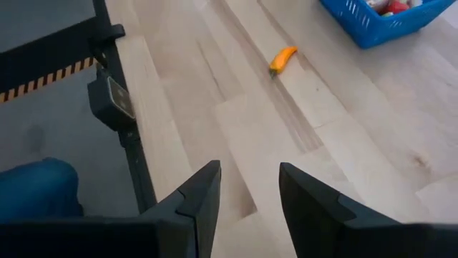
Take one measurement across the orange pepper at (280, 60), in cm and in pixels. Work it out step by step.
True size: about 4.6 cm
Opposite edges: (270, 75), (290, 47)
Apparent size = sqrt((290 - 270)^2 + (75 - 47)^2) = 34 px
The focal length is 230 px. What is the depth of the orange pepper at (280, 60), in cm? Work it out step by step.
Depth = focal length * true size / apparent size = 230 * 4.6 / 34 = 31.1 cm
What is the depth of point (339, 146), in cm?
24.5
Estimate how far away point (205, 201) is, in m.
0.07
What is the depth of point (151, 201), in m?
0.24
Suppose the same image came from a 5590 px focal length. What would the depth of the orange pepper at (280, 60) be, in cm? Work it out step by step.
Depth = focal length * true size / apparent size = 5590 * 4.6 / 34 = 756.3 cm
